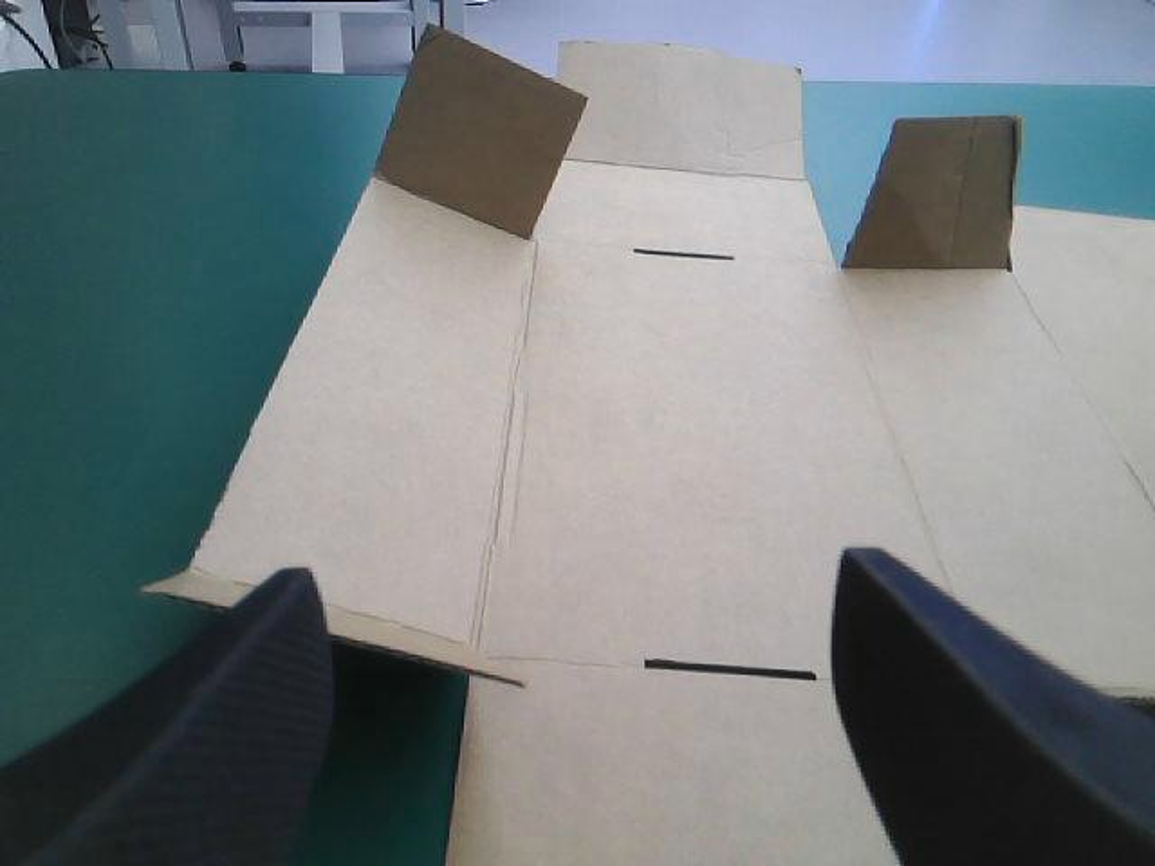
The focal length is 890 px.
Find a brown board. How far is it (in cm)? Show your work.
Location: (482, 127)
Endpoints: (399, 100), (558, 164)
Apparent size = √((558 − 399)² + (164 − 100)²) = 171 px
Actual size ≈ 9.6 cm
Depth = focal length × actual size ÷ apparent size = 890 × 9.6 ÷ 171 = 50.0 cm
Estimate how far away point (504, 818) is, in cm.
27.4
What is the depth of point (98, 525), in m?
0.344
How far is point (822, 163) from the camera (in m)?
0.637
